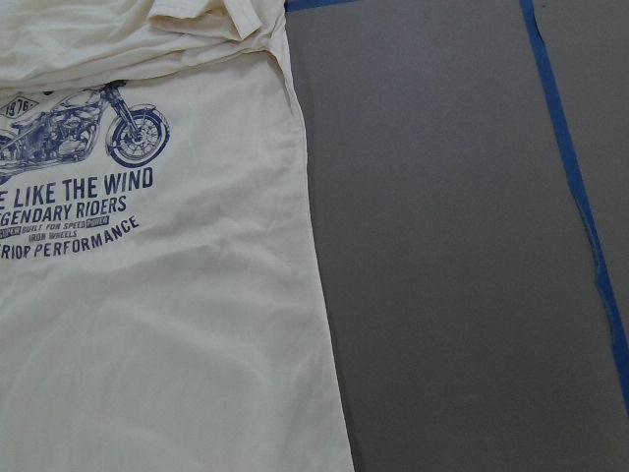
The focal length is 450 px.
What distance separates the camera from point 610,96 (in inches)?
12.74

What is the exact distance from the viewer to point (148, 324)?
0.309 metres

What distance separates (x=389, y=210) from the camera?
0.317m

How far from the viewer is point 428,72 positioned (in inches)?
13.65

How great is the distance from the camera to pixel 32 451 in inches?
11.52

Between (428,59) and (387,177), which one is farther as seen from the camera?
(428,59)

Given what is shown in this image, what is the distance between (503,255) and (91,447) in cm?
29.4

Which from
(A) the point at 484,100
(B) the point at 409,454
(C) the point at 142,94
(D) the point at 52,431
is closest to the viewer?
(B) the point at 409,454

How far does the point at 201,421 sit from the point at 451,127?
0.264m

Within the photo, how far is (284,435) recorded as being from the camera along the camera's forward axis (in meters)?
0.279

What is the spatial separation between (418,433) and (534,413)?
69 millimetres

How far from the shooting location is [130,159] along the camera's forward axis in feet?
1.153

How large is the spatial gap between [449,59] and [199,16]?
0.201 metres

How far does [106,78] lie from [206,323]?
221 mm

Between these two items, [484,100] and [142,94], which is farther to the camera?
[142,94]

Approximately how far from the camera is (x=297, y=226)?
1.053 feet

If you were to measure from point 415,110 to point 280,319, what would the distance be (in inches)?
7.13

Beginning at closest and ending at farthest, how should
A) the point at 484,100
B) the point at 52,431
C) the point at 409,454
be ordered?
the point at 409,454, the point at 52,431, the point at 484,100

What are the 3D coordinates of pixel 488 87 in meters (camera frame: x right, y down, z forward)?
(0.128, -0.109, 0.337)

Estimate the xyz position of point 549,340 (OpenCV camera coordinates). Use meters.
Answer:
(0.144, 0.065, 0.280)

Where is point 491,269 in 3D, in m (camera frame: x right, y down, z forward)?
(0.115, 0.023, 0.297)

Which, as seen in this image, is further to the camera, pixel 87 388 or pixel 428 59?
pixel 428 59

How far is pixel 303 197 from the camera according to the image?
0.328 m
